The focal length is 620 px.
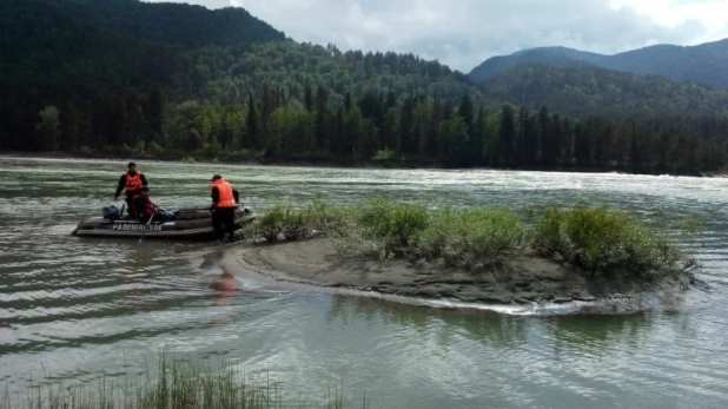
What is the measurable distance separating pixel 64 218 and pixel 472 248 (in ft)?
64.3

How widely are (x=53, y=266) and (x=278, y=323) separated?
791 centimetres

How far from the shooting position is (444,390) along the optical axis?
893 centimetres

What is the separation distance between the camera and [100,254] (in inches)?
736

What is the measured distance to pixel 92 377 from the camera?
877cm

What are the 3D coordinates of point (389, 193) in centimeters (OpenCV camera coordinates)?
(195, -82, 4778)

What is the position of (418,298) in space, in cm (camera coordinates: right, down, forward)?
(122, 210, 1387)

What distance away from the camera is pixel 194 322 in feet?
38.3

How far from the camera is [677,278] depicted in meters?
15.7

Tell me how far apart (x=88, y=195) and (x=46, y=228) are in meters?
16.3

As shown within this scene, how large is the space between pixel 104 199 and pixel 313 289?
2601 centimetres

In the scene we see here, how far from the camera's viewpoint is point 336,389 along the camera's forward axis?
8.72m

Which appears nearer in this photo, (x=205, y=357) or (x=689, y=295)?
(x=205, y=357)

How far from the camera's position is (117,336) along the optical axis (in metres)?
10.7

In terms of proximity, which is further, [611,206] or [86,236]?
[611,206]

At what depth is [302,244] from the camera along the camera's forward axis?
18.3 meters

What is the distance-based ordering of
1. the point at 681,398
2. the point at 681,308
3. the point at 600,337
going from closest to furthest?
the point at 681,398 → the point at 600,337 → the point at 681,308

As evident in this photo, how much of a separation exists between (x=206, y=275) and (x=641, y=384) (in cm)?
1059

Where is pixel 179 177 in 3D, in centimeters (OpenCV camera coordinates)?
(-1956, -287, 6588)

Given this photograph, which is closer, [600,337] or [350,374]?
[350,374]

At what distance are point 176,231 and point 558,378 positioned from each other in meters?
15.3

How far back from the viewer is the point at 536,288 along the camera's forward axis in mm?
14008

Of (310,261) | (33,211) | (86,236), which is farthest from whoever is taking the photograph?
(33,211)
